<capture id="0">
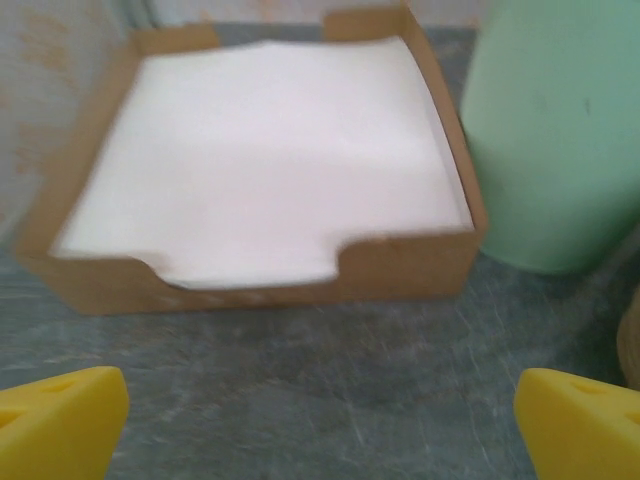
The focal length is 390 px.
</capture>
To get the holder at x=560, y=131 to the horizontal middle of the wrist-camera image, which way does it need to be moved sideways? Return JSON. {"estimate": "left"}
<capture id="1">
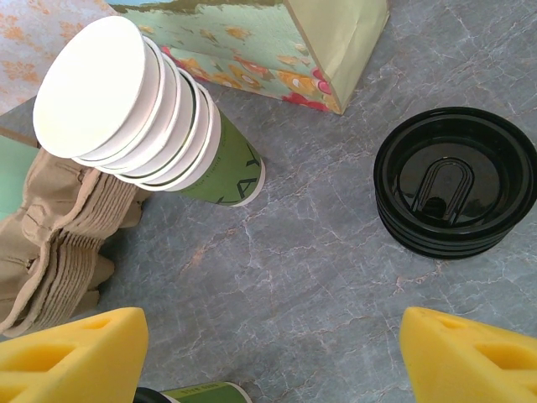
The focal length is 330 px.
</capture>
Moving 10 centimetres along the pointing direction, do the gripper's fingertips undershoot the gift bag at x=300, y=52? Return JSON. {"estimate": true}
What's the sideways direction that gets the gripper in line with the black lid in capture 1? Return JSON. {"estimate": "right"}
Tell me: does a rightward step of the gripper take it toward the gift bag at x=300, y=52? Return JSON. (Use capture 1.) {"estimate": true}
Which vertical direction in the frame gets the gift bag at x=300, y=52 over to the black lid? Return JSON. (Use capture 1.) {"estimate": "down"}
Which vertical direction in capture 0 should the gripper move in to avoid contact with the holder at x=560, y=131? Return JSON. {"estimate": "down"}
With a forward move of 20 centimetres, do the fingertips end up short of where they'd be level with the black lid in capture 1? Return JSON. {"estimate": false}
